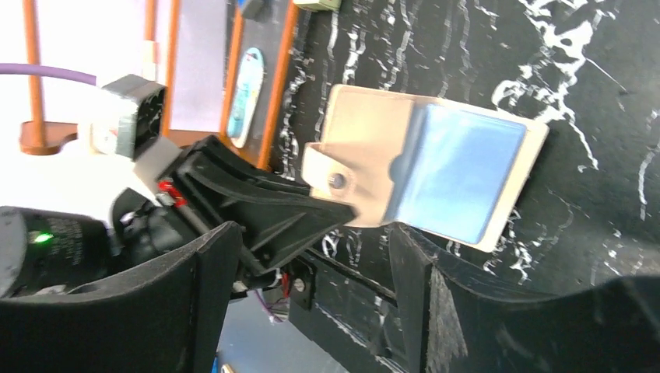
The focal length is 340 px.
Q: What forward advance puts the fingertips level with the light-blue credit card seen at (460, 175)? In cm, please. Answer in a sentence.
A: The forward distance from the fingertips along the tool axis to the light-blue credit card seen at (460, 175) is 8 centimeters.
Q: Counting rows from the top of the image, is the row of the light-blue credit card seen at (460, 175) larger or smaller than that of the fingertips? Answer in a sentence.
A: The row number is smaller for the light-blue credit card seen at (460, 175).
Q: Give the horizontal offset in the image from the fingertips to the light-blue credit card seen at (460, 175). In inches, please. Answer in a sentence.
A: Relative to the jaws, the side-to-side position of the light-blue credit card seen at (460, 175) is 4 inches right.
